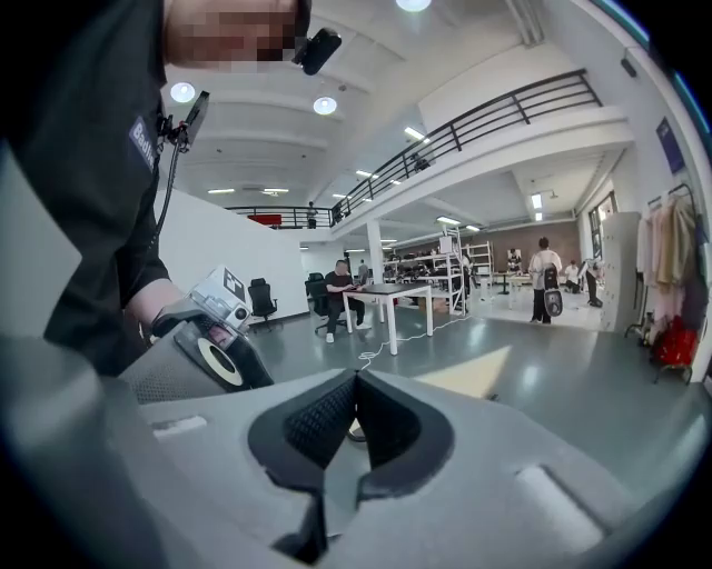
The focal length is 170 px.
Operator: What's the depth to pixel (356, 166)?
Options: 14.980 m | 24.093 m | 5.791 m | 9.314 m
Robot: 5.791 m
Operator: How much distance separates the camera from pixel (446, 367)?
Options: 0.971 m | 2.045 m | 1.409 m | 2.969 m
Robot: 1.409 m
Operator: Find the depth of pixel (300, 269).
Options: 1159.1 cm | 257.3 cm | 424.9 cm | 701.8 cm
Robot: 424.9 cm
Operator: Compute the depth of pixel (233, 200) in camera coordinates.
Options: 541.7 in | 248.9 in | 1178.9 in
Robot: 248.9 in
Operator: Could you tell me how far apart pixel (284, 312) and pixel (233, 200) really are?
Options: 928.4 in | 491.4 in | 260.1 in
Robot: 260.1 in
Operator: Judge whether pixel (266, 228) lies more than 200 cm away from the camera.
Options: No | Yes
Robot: Yes
